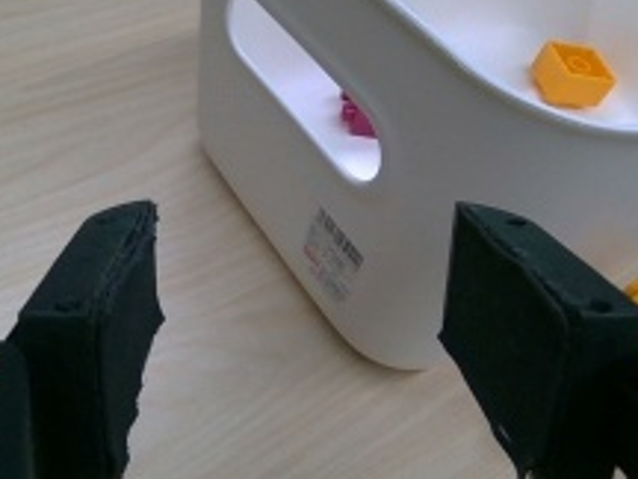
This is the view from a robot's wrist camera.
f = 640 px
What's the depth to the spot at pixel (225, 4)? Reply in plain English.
The scene depth at the spot at pixel (225, 4) is 223mm.
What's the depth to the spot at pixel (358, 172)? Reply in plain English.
The scene depth at the spot at pixel (358, 172) is 318mm.
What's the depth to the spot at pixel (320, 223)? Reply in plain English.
The scene depth at the spot at pixel (320, 223) is 229mm.
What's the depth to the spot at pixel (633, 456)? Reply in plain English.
The scene depth at the spot at pixel (633, 456) is 75mm.
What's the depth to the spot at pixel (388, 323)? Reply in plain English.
The scene depth at the spot at pixel (388, 323) is 228mm.
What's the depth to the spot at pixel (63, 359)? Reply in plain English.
The scene depth at the spot at pixel (63, 359) is 70mm.
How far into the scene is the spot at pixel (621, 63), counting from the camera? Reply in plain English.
The photo places the spot at pixel (621, 63) at a depth of 381mm.
